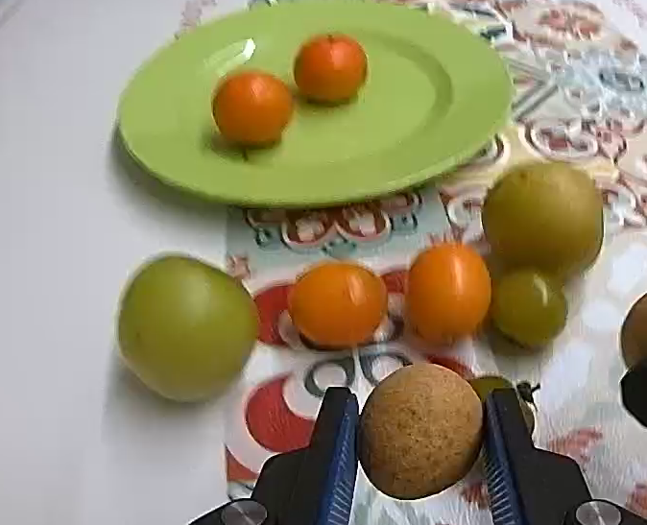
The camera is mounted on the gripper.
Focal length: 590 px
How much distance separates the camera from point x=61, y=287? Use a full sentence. The scene depth at point x=61, y=287 is 0.246 meters.
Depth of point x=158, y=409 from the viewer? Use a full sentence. The z-distance from the camera to point x=158, y=409 is 0.203 meters.
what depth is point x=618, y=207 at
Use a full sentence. The photo places point x=618, y=207 at a depth of 0.257 meters.
